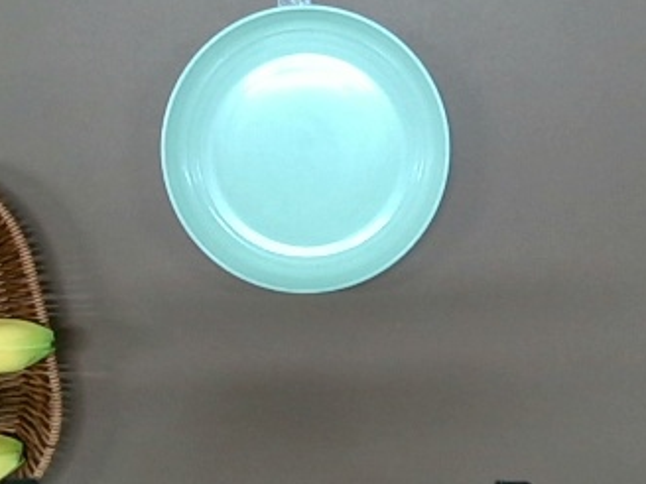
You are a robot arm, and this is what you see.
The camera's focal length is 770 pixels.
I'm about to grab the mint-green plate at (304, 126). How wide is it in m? 0.196 m.
